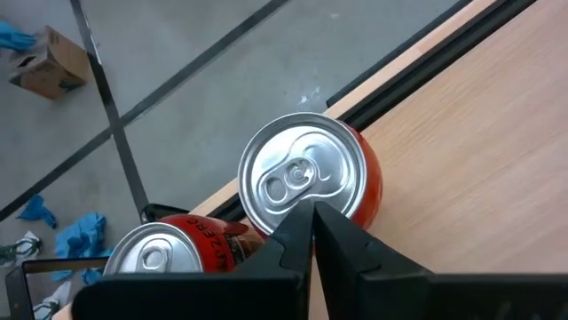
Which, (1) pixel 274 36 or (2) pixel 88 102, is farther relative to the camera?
(2) pixel 88 102

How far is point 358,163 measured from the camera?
0.364ft

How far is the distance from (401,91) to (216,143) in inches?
45.66

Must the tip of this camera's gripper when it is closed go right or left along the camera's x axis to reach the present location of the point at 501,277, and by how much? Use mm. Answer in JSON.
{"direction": "right", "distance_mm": 16}

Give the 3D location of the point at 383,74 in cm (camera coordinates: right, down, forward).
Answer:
(9.6, -8.7, 28.3)

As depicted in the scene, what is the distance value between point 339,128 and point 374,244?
0.057 meters

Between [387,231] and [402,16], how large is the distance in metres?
1.276

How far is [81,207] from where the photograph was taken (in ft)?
4.915

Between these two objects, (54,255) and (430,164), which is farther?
(54,255)

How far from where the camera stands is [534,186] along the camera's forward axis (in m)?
0.191

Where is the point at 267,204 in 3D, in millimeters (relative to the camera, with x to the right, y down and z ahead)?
(-8, 17, 119)

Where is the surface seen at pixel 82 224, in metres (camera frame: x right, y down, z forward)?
(-1.026, 0.311, 1.436)

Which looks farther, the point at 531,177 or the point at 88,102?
the point at 88,102

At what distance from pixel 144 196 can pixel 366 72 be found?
116.4cm

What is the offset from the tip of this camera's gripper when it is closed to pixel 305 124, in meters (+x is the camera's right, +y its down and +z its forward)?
(-0.002, -0.035, 0.012)

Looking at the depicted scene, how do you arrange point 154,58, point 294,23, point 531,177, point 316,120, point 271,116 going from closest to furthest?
point 316,120 < point 531,177 < point 271,116 < point 294,23 < point 154,58

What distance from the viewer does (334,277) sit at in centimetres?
7.6

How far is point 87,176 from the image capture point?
1.542 metres

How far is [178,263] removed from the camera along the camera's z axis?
0.396 feet

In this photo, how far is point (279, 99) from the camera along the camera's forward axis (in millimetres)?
1294

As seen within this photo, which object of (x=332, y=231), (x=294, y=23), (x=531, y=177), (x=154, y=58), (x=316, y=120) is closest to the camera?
(x=332, y=231)

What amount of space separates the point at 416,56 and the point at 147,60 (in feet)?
5.606

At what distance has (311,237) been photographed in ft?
0.249

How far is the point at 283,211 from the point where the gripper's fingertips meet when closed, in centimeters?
1.3

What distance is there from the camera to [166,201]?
4.384 ft

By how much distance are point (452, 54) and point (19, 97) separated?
2.572 meters

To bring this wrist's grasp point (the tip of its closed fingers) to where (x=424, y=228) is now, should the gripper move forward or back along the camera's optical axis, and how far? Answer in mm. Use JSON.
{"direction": "forward", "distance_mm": 95}
